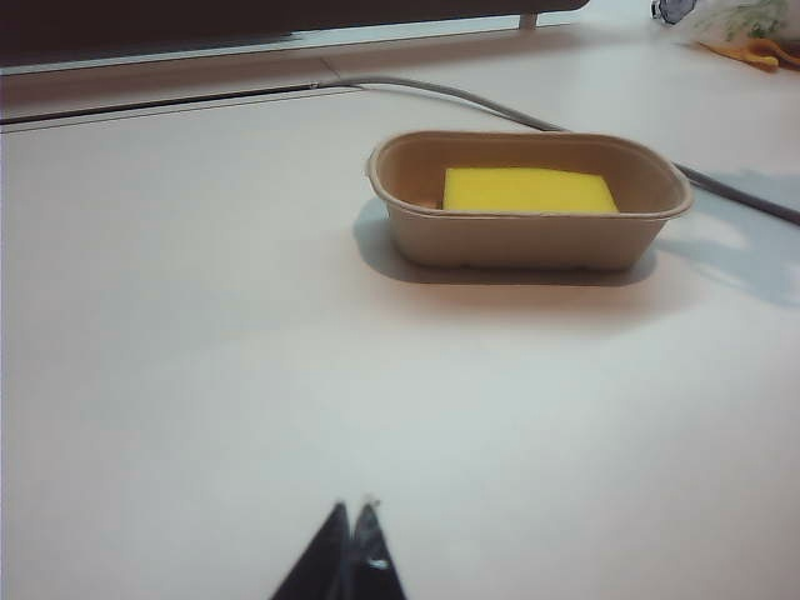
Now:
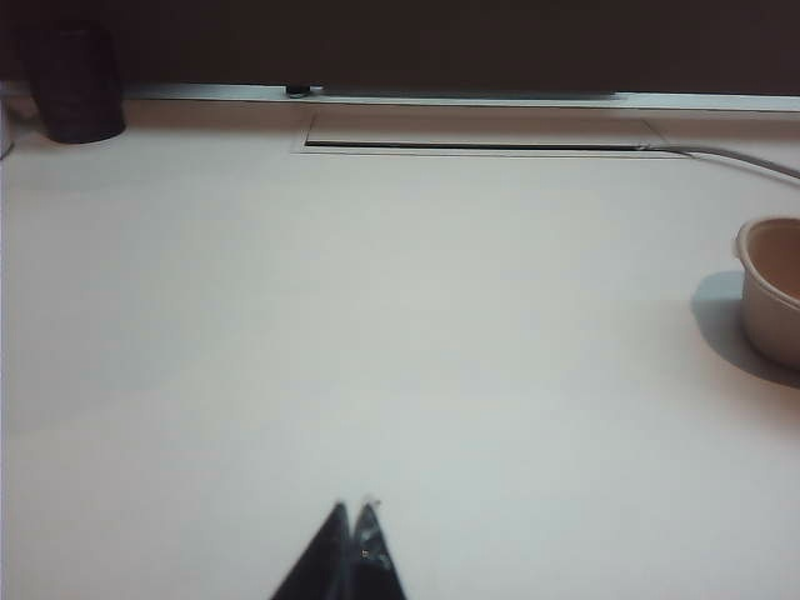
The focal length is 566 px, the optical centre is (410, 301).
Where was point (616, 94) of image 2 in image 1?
[293, 34]
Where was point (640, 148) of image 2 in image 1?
[313, 86]
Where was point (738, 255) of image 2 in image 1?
[368, 174]
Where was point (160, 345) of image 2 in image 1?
out of view
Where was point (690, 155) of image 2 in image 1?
[361, 87]
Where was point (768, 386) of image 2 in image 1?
[415, 289]
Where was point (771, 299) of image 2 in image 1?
[397, 209]
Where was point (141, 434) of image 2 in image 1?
out of view
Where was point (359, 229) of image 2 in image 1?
out of view
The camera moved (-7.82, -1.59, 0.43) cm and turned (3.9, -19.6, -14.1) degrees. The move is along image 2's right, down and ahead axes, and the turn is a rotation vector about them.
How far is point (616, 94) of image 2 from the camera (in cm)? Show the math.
Match in image 1: (293, 34)
Lens distortion: small
Corrected for the turn = (293, 34) rotated by (-3.9, 19.6, 14.1) degrees = (550, 82)
Disparity in x = 550 - 616 = -66 px
Pixels from centre = 550 - 410 = 140 px
Depth = (focal length * move right - pixels from centre * move ahead) / disparity = (566 * (-7.82) - 140 * 0.43) / (-66) = (-4426.12 - 60.2) / (-66) = -4486.32 / (-66) = 68.0 cm
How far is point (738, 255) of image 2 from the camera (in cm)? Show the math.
Match in image 1: (368, 174)
Lens distortion: small
Corrected for the turn = (368, 174) rotated by (-3.9, 19.6, 14.1) degrees = (592, 227)
Disparity in x = 592 - 738 = -146 px
Pixels from centre = 592 - 410 = 182 px
Depth = (focal length * move right - pixels from centre * move ahead) / disparity = (566 * (-7.82) - 182 * 0.43) / (-146) = (-4426.12 - 78.26) / (-146) = -4504.38 / (-146) = 30.9 cm
